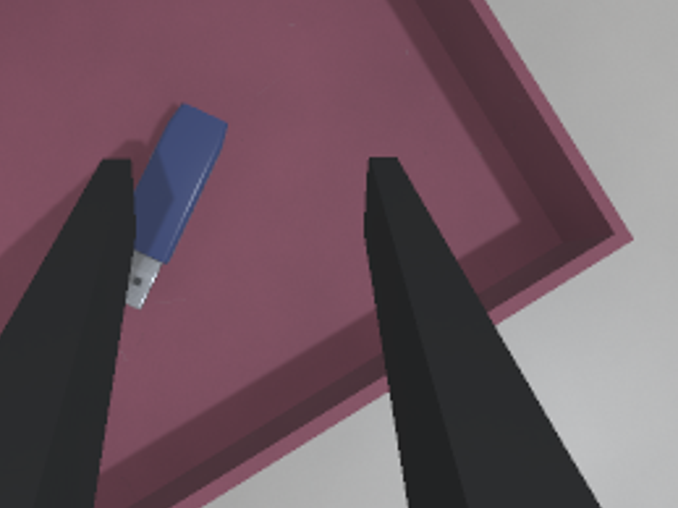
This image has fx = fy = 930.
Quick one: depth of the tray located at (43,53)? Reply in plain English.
I'd estimate 22.2cm.
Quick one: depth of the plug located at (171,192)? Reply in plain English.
I'd estimate 21.9cm.
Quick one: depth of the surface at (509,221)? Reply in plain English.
I'd estimate 23.9cm.
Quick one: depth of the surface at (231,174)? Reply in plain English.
I'd estimate 22.8cm.
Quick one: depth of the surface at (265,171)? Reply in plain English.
I'd estimate 23.0cm.
